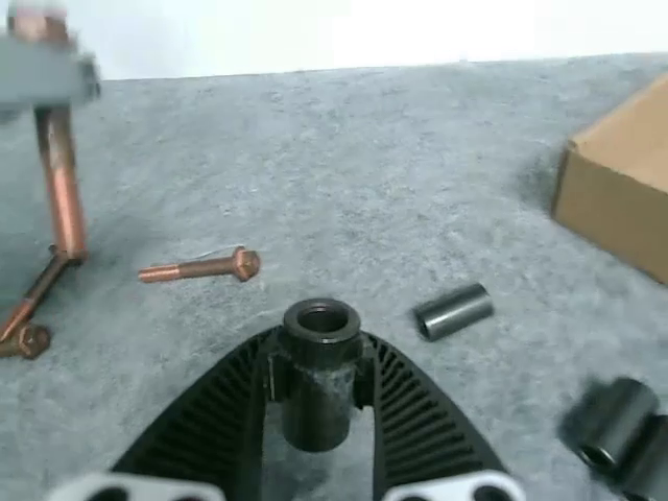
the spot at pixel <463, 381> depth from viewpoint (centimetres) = 20.8
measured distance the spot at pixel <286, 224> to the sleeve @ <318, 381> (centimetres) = 20.2
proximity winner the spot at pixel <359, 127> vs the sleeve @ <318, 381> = sleeve @ <318, 381>
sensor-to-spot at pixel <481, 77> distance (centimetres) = 38.5
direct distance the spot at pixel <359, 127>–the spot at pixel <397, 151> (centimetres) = 4.8
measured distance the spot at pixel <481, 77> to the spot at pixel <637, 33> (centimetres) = 12.2
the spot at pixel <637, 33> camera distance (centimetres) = 36.7
